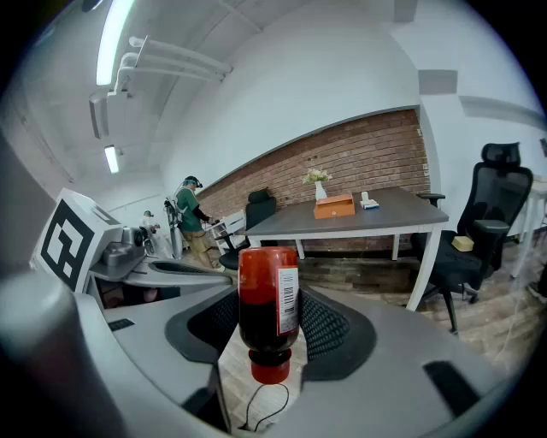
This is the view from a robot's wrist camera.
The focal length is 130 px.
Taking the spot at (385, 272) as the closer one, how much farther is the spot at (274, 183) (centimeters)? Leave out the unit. 62.3
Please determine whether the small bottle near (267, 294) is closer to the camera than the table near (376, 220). yes
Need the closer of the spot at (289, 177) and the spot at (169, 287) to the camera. spot at (169, 287)
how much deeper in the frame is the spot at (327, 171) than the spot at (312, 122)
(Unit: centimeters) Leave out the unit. 21.8
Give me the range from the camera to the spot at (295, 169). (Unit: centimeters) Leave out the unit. 135.3
